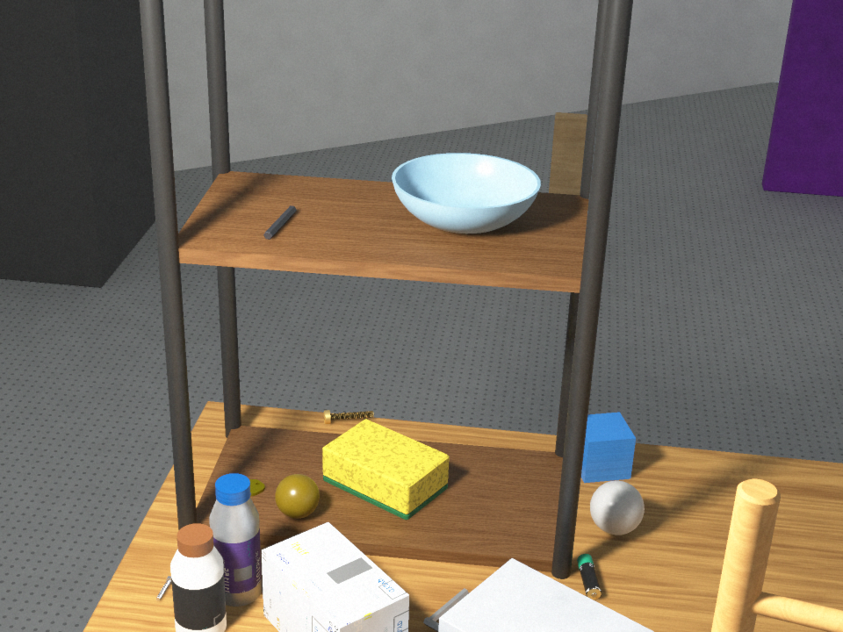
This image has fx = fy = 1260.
> Identify whichever of the sponge located at <385, 469> and the spot at pixel <400, 589> lies farther from the camera. Use a full sentence.
As for the sponge located at <385, 469> and the spot at pixel <400, 589>, the farther away is the sponge located at <385, 469>.
> Check which of the spot at pixel <446, 93> and the spot at pixel <425, 212> is farther from the camera. Use a full sentence.
Checking the spot at pixel <446, 93> against the spot at pixel <425, 212>, the farther from the camera turns out to be the spot at pixel <446, 93>.
> How far away does the bowl located at <465, 190> sit from the point where this was shot? Use a full sentence.
The depth at the bowl located at <465, 190> is 4 feet.
> Which of the two, the bottle located at <198, 582> or the spot at pixel <337, 473>, is further from the camera? Use a full sentence.
As for the bottle located at <198, 582> and the spot at pixel <337, 473>, the farther away is the spot at pixel <337, 473>.
> How far is the spot at pixel <99, 77> beyond the spot at pixel <333, 435> as seen from the camera? Use a full sentence.
Compared with the spot at pixel <333, 435>, the spot at pixel <99, 77> is farther from the lens by 7 feet.
> i need the depth for the spot at pixel <103, 106>
Use a full sentence.
Seen from the camera, the spot at pixel <103, 106> lies at a depth of 11 feet.
> how far away is the sponge located at <385, 469> from the bowl located at <465, 190>
Use a full sentence.
A string stretched from the bowl located at <465, 190> to the sponge located at <385, 469> would measure 1 foot.
